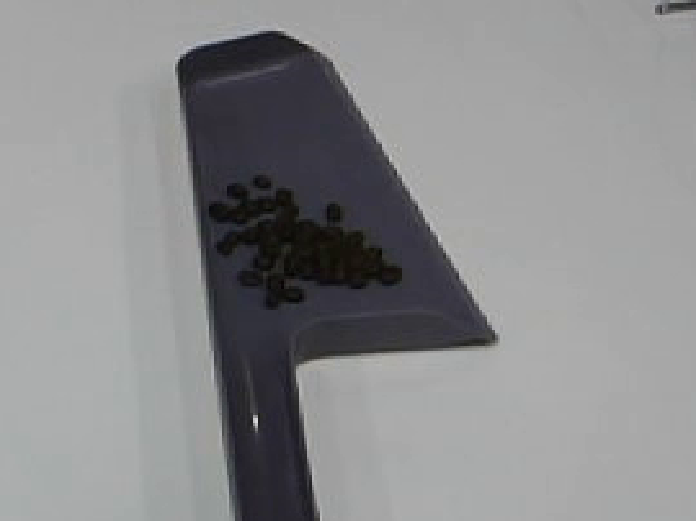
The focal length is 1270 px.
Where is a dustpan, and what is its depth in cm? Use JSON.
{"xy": [282, 506], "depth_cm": 44.2}
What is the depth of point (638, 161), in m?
0.594
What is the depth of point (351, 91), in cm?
62.6
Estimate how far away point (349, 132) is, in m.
0.600
